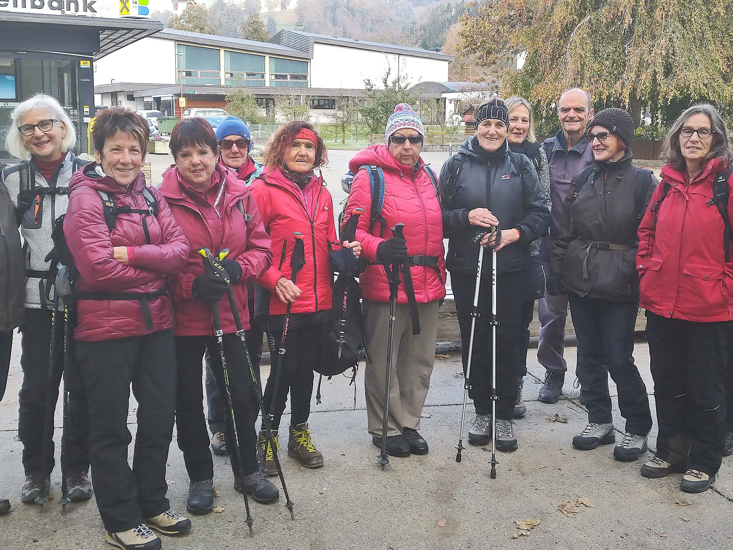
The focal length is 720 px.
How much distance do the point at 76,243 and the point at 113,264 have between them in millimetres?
191

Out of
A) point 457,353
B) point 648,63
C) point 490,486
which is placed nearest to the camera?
point 490,486

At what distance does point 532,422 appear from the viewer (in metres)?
4.98

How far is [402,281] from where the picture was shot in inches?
169

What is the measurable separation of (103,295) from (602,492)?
2.78 m

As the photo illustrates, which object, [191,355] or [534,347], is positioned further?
[534,347]

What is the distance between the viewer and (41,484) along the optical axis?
3.73 meters

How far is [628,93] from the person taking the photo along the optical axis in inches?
869

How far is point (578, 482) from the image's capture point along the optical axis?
13.3 ft

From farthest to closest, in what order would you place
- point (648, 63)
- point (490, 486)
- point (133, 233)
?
point (648, 63) → point (490, 486) → point (133, 233)

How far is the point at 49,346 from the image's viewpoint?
366 centimetres

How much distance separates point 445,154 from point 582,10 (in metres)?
12.4

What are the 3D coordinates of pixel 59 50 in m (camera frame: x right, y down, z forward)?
(-5.32, -3.90, 12.57)

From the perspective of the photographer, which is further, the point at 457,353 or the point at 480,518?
the point at 457,353

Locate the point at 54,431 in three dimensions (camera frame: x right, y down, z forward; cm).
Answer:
(-199, 100, 461)

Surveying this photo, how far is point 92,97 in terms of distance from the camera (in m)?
12.9

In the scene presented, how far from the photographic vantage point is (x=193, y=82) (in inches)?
2662

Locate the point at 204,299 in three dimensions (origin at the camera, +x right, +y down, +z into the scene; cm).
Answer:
(-79, 12, 354)

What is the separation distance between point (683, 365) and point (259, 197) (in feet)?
8.44

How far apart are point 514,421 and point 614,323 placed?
1.08 metres

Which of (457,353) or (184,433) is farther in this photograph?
(457,353)

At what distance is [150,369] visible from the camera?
11.1ft

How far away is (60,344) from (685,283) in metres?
3.26
